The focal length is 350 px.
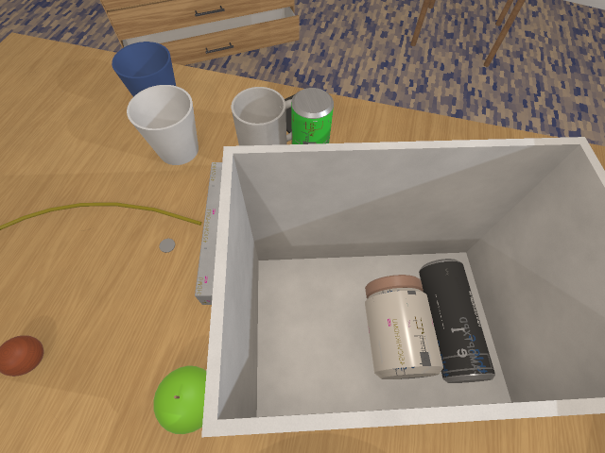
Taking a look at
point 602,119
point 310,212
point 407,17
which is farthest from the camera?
point 407,17

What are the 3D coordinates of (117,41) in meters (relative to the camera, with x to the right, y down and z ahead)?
(-0.953, -0.958, 1.785)

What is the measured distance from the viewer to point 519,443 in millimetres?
372

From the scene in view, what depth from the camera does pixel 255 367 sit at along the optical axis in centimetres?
38.3

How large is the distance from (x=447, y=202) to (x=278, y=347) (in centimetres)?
25.2

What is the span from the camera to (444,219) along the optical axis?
389mm

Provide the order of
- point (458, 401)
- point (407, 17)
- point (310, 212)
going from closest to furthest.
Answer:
point (310, 212), point (458, 401), point (407, 17)

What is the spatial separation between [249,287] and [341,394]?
165mm

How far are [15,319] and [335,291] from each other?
396mm

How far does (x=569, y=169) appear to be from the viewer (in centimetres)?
29.7

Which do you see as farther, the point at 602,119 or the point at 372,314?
the point at 602,119

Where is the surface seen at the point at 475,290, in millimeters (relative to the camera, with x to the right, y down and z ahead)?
(225, 83, 450)

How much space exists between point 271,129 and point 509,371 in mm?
402

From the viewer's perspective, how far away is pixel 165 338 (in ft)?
1.37

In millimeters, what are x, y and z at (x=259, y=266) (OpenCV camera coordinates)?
(-57, 53, 460)

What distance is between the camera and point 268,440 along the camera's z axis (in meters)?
0.37

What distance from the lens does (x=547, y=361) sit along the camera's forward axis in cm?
33.0

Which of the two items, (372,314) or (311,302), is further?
(311,302)

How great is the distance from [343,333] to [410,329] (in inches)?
3.68

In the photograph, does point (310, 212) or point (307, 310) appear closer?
point (310, 212)

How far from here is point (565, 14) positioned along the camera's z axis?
6.470ft

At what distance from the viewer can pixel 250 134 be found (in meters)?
0.45

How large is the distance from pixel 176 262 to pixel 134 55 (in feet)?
1.13
